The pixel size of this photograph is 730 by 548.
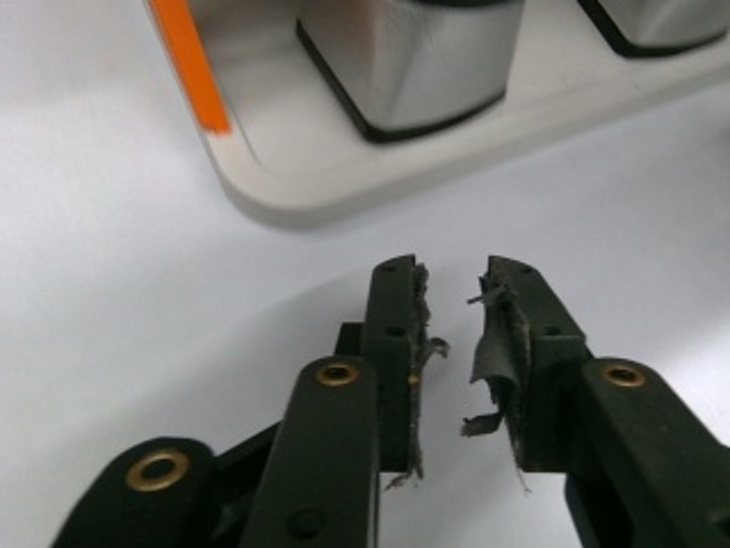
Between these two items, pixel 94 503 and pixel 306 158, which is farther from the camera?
pixel 306 158

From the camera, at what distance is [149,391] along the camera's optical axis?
11.9cm

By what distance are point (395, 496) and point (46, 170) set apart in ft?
0.407

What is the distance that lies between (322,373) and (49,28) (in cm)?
15.3

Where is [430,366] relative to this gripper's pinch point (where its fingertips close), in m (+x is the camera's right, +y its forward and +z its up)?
(-0.004, 0.012, -0.017)

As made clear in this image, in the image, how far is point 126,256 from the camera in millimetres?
132

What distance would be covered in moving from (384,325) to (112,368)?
2.96 inches

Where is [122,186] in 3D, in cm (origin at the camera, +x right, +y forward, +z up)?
(-6.5, 13.9, 2.4)

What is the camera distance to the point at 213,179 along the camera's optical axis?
5.62 inches

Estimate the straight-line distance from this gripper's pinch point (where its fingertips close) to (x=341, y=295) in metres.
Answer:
0.034

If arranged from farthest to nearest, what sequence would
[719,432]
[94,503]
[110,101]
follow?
[110,101]
[719,432]
[94,503]

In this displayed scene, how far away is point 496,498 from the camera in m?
0.116

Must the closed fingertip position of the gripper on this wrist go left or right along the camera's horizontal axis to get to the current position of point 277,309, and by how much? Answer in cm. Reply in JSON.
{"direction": "left", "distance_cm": 4.3}

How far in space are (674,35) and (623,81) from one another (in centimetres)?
2.3

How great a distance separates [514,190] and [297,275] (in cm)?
7.2

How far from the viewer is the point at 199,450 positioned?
6.3 centimetres

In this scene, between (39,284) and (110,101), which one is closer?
(39,284)

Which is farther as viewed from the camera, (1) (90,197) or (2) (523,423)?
(1) (90,197)

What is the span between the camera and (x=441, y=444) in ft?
0.393

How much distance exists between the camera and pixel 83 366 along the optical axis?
12.0 centimetres

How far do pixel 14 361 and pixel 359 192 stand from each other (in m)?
0.090

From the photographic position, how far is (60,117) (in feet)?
0.479

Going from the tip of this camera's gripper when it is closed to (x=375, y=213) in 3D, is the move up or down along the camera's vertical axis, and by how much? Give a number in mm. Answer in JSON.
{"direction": "up", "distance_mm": 24}

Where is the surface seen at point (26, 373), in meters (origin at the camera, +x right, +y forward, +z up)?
(-0.076, 0.118, -0.023)

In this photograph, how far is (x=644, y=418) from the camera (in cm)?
5.8

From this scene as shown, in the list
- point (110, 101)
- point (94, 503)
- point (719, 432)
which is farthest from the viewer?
point (110, 101)

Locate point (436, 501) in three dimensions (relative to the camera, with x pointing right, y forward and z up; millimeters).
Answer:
(17, 115, -53)
